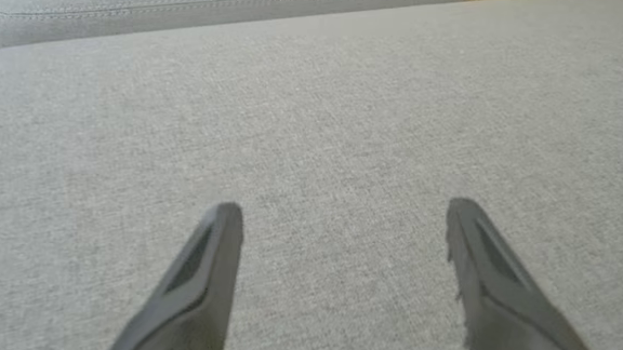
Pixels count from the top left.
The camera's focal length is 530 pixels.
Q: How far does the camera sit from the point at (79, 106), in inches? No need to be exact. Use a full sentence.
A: The point at (79, 106) is at a depth of 11 in.
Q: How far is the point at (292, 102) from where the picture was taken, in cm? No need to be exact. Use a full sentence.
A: Relative to the camera, the point at (292, 102) sits at a depth of 27 cm.
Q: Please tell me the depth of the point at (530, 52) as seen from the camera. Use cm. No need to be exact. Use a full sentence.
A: From where the picture was taken, the point at (530, 52) is about 33 cm away.
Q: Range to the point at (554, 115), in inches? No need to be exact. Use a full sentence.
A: The camera sees the point at (554, 115) at a depth of 10 in.
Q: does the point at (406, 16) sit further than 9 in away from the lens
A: yes
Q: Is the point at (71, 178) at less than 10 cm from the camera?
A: no
